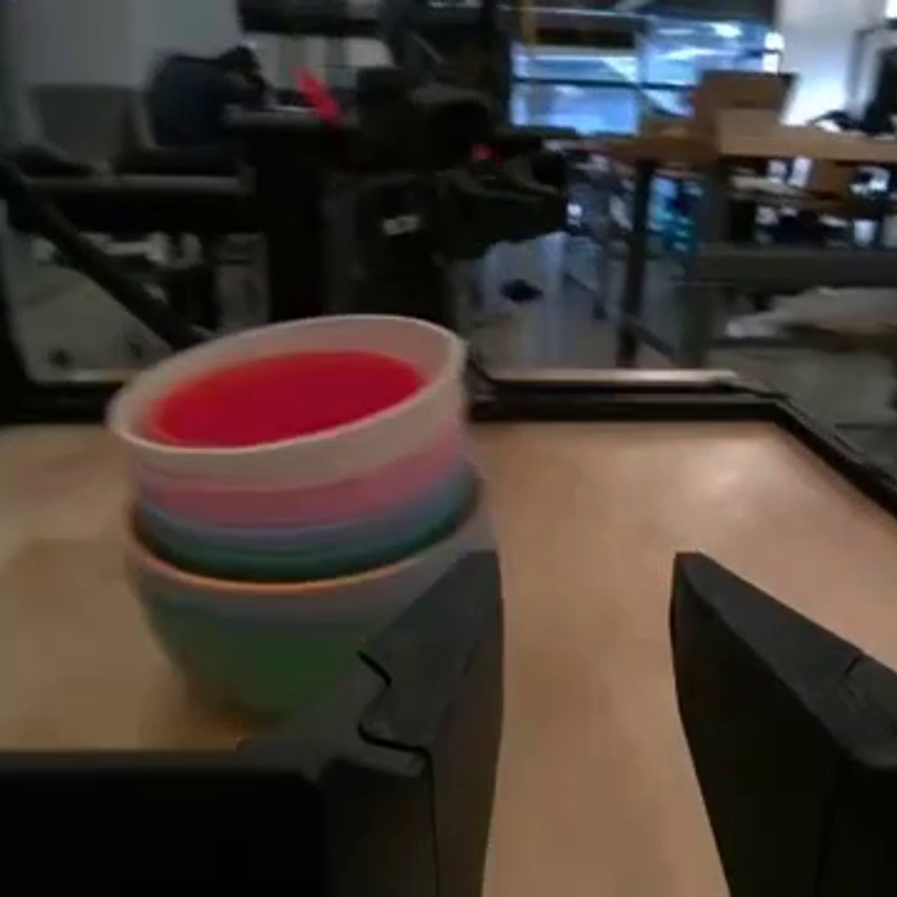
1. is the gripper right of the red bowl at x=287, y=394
yes
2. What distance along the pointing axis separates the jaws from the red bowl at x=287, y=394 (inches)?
about 11.7 inches
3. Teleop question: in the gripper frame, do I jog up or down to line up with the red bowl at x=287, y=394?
down
